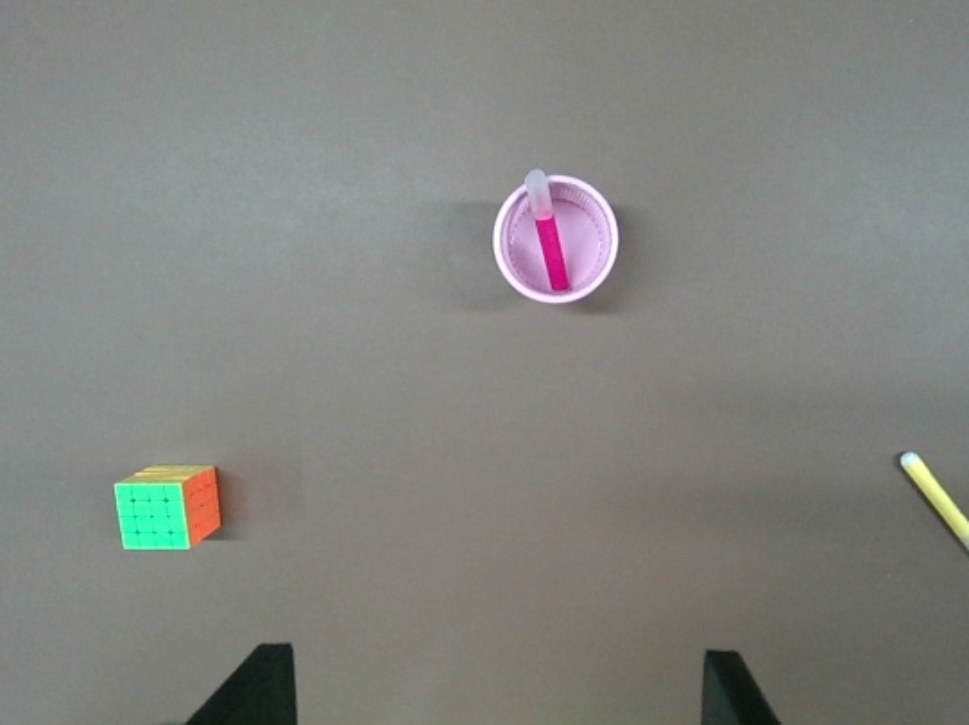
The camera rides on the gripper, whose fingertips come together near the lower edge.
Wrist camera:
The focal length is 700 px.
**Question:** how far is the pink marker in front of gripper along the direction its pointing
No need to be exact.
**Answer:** Roughly 33 cm

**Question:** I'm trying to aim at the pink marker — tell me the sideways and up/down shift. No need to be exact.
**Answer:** Right by 0 cm / up by 21 cm

